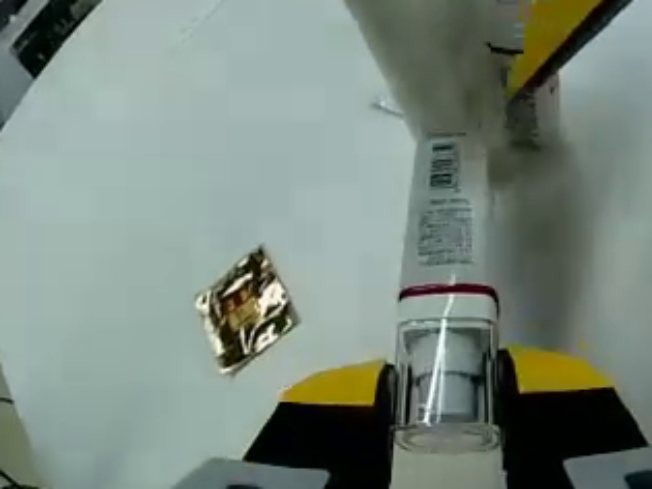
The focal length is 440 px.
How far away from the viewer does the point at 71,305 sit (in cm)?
37.3

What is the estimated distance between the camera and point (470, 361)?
10.6 centimetres

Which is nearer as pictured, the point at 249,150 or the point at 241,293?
the point at 241,293

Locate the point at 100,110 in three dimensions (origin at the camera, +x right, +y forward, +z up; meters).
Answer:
(-0.315, 0.520, 0.157)

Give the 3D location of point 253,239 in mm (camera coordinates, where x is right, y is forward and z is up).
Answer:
(-49, 297, 2)

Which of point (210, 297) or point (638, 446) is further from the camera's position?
point (210, 297)

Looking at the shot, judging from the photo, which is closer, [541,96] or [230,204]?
[541,96]

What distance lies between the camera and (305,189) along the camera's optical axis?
294 millimetres

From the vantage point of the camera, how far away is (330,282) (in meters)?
0.257

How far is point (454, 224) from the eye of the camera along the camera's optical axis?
13.1cm

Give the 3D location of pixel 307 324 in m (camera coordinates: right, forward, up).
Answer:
(-0.012, 0.253, -0.046)

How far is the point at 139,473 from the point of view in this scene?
0.871ft

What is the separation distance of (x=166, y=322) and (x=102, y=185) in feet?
0.682

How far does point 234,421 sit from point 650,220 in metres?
0.260

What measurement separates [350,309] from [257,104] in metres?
0.204

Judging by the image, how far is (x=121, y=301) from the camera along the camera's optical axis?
13.35 inches

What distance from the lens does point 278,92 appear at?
0.352 metres

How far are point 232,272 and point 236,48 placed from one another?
25.0 centimetres

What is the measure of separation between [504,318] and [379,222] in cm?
9.2

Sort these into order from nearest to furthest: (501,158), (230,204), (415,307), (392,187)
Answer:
(415,307) → (501,158) → (392,187) → (230,204)

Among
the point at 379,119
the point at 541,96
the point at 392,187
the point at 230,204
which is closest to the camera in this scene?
the point at 541,96

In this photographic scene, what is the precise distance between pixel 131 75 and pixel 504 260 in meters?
0.523

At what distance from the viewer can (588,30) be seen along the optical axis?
8.2 centimetres
